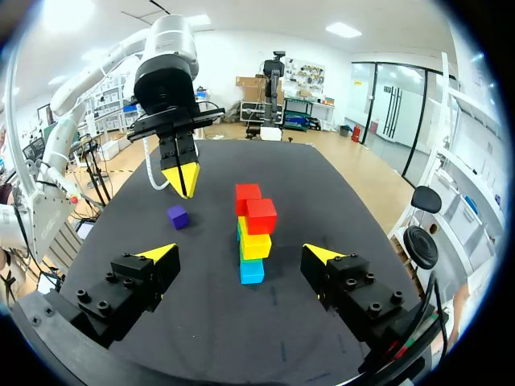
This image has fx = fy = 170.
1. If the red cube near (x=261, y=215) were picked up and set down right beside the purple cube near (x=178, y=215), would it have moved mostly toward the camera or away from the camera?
Away from the camera
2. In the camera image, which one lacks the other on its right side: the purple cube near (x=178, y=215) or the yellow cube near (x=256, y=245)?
The yellow cube
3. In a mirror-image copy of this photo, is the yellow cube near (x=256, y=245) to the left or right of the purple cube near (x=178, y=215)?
Left
